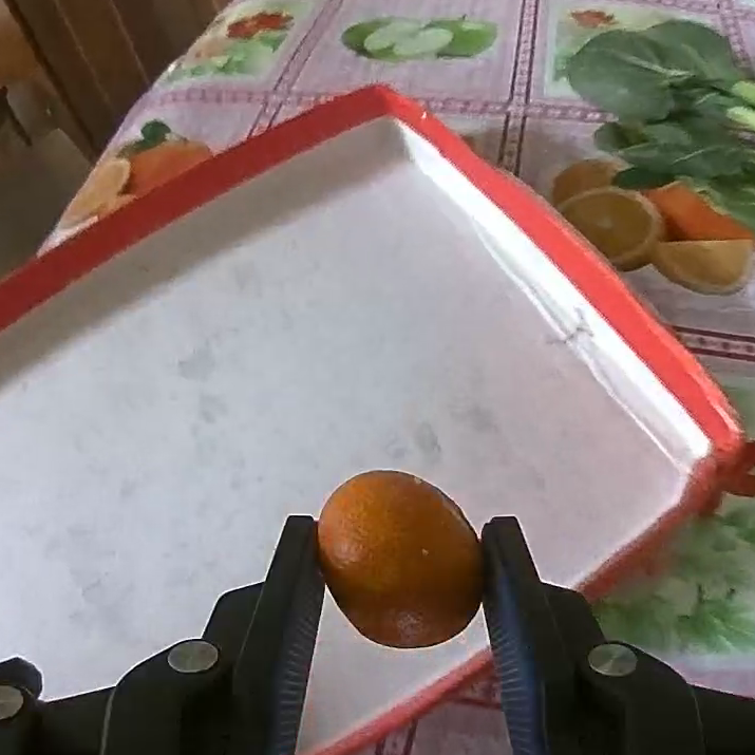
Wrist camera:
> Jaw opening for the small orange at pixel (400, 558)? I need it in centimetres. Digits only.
2.8
